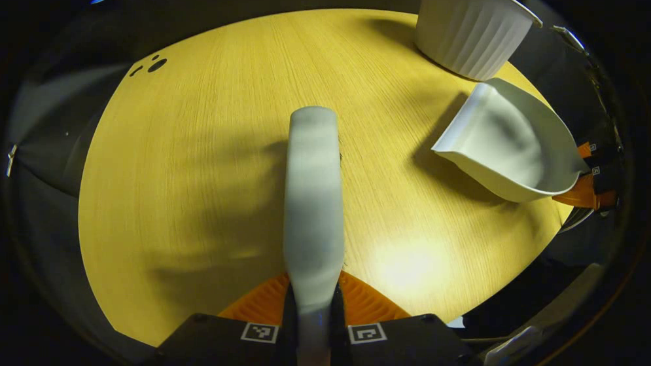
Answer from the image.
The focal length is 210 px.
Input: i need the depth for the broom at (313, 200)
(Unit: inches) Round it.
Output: About 4 in
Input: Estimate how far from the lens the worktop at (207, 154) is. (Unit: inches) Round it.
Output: About 8 in
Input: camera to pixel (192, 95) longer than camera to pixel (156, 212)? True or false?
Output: True
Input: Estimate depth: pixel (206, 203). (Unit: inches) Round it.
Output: About 7 in
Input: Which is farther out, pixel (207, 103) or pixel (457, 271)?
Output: Pixel (207, 103)
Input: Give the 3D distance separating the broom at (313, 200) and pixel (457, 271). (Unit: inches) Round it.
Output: About 7 in
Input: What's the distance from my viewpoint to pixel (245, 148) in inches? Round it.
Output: About 8 in
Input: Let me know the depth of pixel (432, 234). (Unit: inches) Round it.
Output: About 7 in
